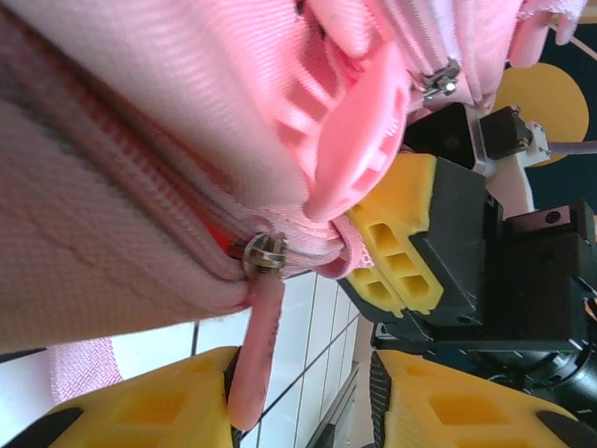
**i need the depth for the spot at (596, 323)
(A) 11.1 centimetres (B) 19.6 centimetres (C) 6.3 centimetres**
B

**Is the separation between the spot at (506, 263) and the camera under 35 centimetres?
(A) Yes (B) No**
A

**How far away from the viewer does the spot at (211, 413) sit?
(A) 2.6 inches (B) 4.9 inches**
A

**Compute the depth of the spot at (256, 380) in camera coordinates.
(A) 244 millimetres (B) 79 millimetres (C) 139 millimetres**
B

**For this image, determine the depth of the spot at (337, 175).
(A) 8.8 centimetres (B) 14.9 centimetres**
A

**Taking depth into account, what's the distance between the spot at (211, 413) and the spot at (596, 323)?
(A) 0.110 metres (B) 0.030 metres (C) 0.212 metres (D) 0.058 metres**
C

